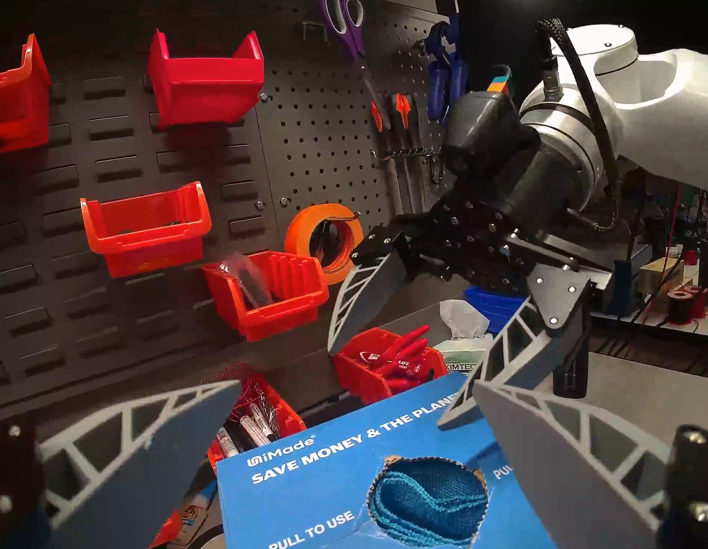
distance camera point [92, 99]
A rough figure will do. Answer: 0.38 metres
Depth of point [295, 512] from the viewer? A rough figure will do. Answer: 0.16 metres
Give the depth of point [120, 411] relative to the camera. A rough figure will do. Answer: 0.07 metres
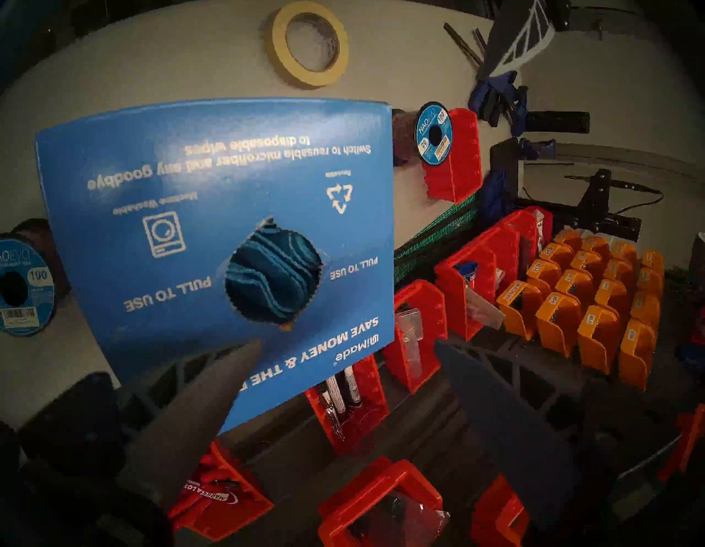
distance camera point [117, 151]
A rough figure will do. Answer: 0.09 metres
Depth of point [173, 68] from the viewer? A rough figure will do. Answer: 0.25 metres
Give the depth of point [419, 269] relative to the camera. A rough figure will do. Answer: 0.60 metres
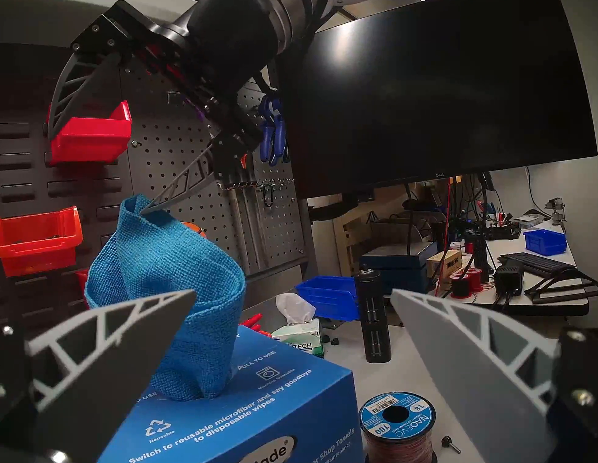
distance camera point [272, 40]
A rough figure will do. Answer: 0.20 metres
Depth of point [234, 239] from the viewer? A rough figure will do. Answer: 0.70 metres
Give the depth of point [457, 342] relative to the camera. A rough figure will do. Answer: 0.07 metres
